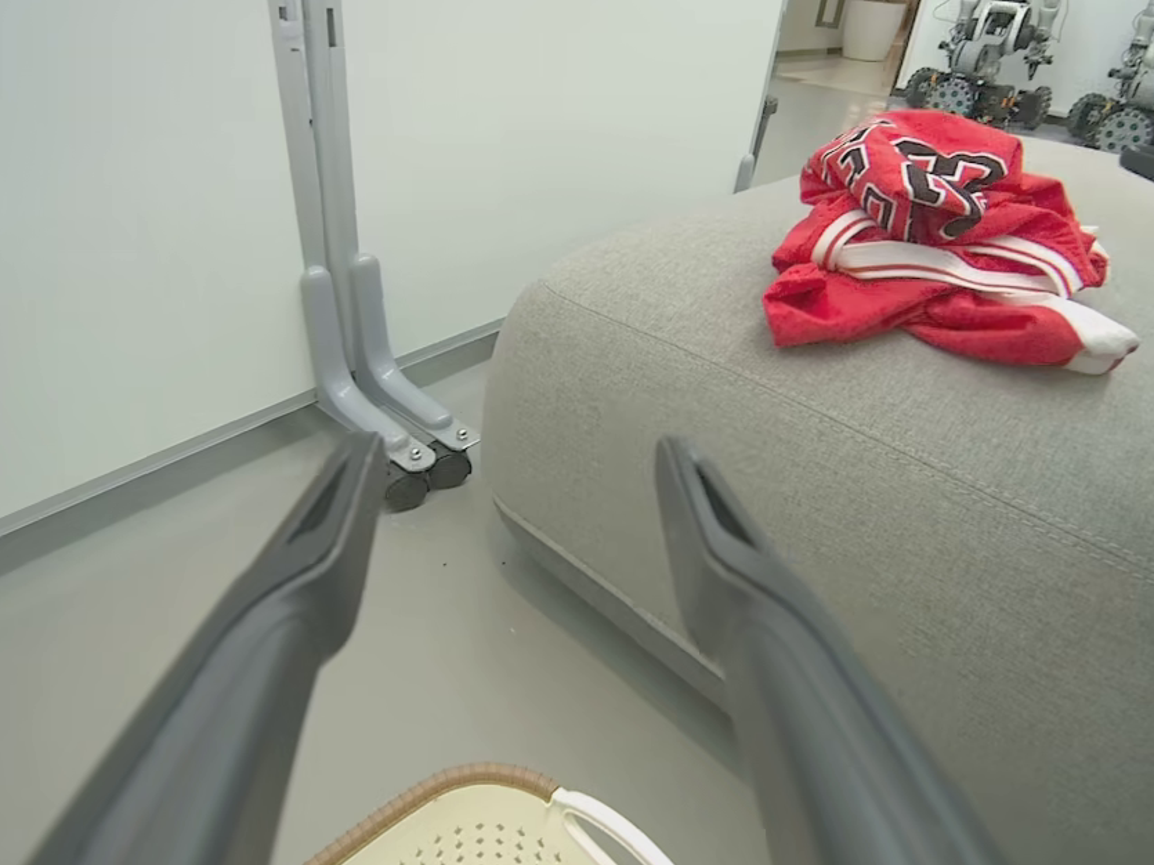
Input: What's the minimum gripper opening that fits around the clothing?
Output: Maybe 19.5cm.
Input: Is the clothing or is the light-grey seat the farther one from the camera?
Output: I think the clothing.
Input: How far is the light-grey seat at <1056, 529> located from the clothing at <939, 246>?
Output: 18.5cm
